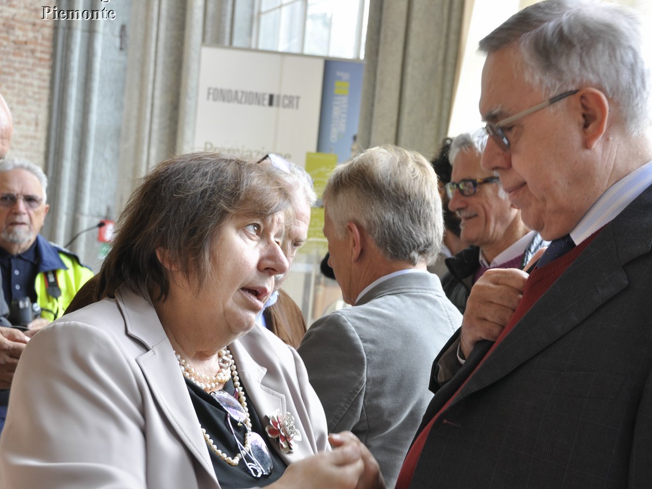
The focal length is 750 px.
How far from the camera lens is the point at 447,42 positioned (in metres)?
6.06

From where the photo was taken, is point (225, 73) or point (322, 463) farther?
point (225, 73)

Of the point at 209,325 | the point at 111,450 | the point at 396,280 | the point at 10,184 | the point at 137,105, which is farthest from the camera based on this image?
the point at 137,105

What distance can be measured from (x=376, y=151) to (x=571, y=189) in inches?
44.3

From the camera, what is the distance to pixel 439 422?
5.08ft

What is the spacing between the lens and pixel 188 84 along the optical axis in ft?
26.7

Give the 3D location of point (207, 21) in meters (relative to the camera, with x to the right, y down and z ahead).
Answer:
(-1.26, -2.38, 8.13)

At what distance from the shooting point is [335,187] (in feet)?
8.55

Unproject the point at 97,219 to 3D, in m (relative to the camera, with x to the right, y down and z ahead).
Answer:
(-2.49, -0.27, 8.36)

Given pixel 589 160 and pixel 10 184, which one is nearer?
pixel 589 160

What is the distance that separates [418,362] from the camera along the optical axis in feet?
7.41

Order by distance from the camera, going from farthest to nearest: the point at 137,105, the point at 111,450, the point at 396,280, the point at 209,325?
the point at 137,105
the point at 396,280
the point at 209,325
the point at 111,450

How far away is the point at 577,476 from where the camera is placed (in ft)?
4.30

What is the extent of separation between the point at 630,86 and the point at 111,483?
127 cm

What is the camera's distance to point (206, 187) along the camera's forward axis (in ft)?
5.86

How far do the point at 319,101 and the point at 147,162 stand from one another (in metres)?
2.77

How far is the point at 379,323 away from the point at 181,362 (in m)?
0.66

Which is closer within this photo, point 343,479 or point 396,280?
point 343,479

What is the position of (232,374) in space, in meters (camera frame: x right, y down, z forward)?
(-0.24, 0.33, 1.93)

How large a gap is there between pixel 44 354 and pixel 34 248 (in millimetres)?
4023

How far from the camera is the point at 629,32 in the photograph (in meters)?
1.52

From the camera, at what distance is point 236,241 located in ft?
5.85

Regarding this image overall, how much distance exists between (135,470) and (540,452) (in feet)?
2.52
